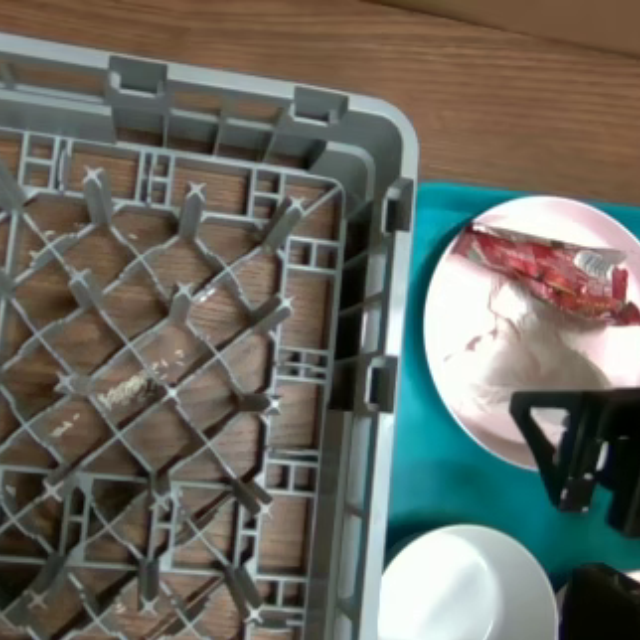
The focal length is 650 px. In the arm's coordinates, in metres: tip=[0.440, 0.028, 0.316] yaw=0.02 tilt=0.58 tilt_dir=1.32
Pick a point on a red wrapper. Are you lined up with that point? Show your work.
Red wrapper: at (569, 275)
Where the gripper would land: (168, 462)
Gap right in the image ≈ 0.264 m
Gap up in the image ≈ 0.125 m
Image right, in the arm's axes = (cos(yaw), sin(yaw)) = (cos(0.02), sin(0.02)) = (1.000, 0.020)
Image up, in the arm's axes = (-sin(yaw), cos(yaw)) = (-0.020, 1.000)
Move = gap right × image right + gap up × image up = 0.264 × (1.000, 0.020) + 0.125 × (-0.020, 1.000) = (0.262, 0.130) m
Target = tip + move = (0.440, 0.028) + (0.262, 0.130) = (0.702, 0.158) m
Distance to move = √(0.262² + 0.130²) = 0.292 m
Lined up (within 0.02 m)? 0.292 ≥ 0.02, so no
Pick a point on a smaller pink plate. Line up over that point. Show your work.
Smaller pink plate: at (633, 350)
Where the gripper would land: (168, 462)
Gap right in the image ≈ 0.323 m
Gap up in the image ≈ 0.078 m
Image right, in the arm's axes = (cos(yaw), sin(yaw)) = (cos(0.02), sin(0.02)) = (1.000, 0.020)
Image up, in the arm's axes = (-sin(yaw), cos(yaw)) = (-0.020, 1.000)
Move = gap right × image right + gap up × image up = 0.323 × (1.000, 0.020) + 0.078 × (-0.020, 1.000) = (0.321, 0.084) m
Target = tip + move = (0.440, 0.028) + (0.321, 0.084) = (0.761, 0.112) m
Distance to move = √(0.321² + 0.084²) = 0.332 m
Lined up before moving (within 0.02 m)? 0.332 ≥ 0.02, so no
